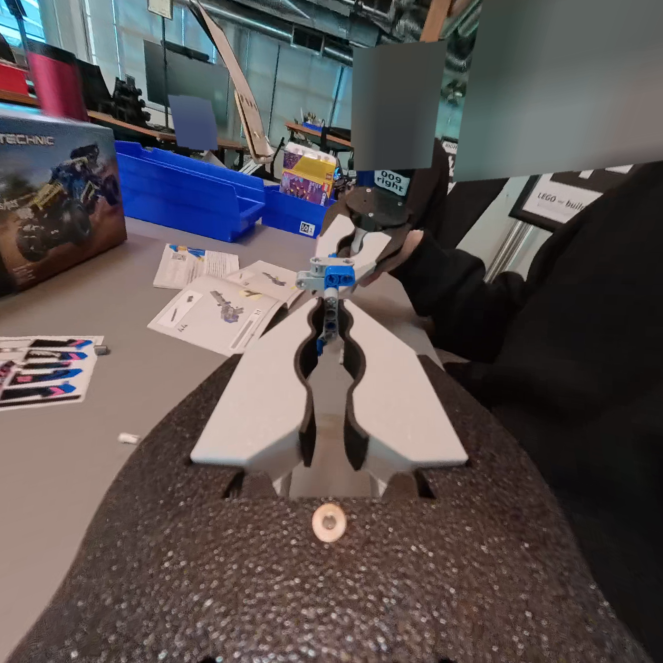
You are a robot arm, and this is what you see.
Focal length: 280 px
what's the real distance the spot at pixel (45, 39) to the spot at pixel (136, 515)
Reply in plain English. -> About 329.8 inches apart.
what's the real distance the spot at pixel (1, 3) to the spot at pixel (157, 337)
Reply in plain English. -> About 326.8 inches apart.
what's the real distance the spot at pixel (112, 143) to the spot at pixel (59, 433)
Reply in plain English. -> About 14.3 inches apart.
